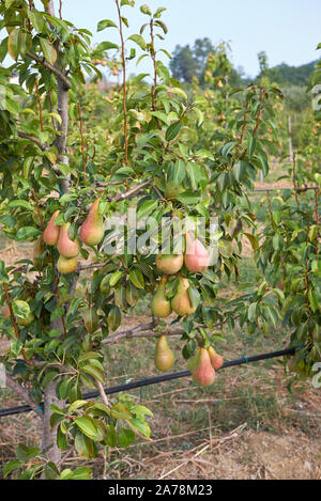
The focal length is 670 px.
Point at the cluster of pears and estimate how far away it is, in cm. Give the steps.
Location: (172, 268)
Edge pixels: (162, 317), (195, 238)
Size in pixels = √((195 - 162)² + (317 - 238)²) = 86 px
Actual size ≈ 18.2 cm
Distance from the camera = focal length · actual size / size in pixels = 670 · 18.2 / 86 = 141.8 cm
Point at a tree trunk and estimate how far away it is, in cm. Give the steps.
Location: (47, 428)
Edge pixels: (49, 384), (50, 460)
Size in pixels = √((50 - 49)² + (460 - 384)²) = 76 px
Actual size ≈ 20.9 cm
Distance from the camera = focal length · actual size / size in pixels = 670 · 20.9 / 76 = 184.2 cm
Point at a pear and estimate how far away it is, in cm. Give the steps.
Location: (92, 226)
Edge pixels: (90, 245), (98, 198)
Size in pixels = √((98 - 90)² + (245 - 198)²) = 48 px
Actual size ≈ 10.5 cm
Distance from the camera = focal length · actual size / size in pixels = 670 · 10.5 / 48 = 146.6 cm
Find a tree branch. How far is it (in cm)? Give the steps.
Location: (140, 333)
Edge pixels: (103, 341), (183, 329)
Size in pixels = √((183 - 103)² + (341 - 329)²) = 81 px
Actual size ≈ 21.9 cm
Distance from the camera = focal length · actual size / size in pixels = 670 · 21.9 / 81 = 181.1 cm
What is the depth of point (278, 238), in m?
2.126
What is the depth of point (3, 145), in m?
1.629
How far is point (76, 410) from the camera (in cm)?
140.8
